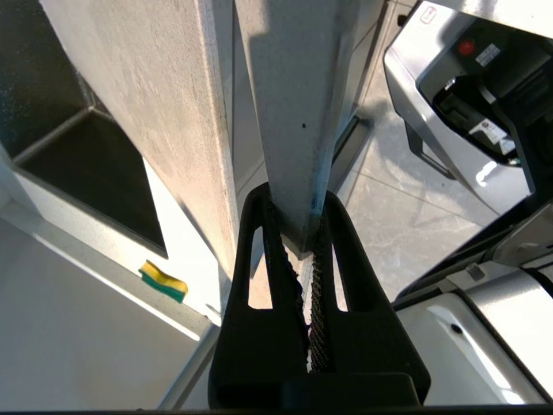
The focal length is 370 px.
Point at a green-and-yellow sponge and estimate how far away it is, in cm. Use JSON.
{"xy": [159, 280], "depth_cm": 71.3}
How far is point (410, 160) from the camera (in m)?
1.361
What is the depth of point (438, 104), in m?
0.913
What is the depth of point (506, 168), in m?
0.898
